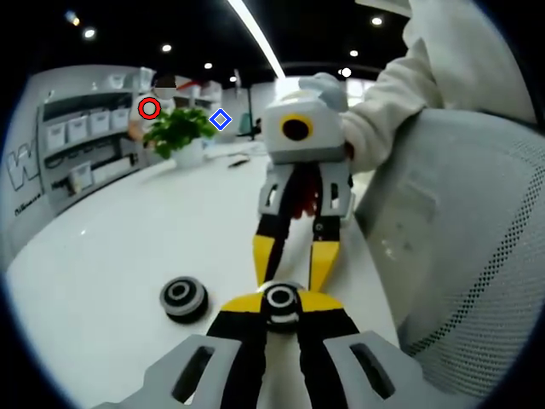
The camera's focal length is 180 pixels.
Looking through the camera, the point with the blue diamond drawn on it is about 166.4 in away.
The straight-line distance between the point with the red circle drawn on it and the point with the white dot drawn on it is 198.7 in.
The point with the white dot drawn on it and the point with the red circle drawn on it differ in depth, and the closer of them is the point with the red circle drawn on it.
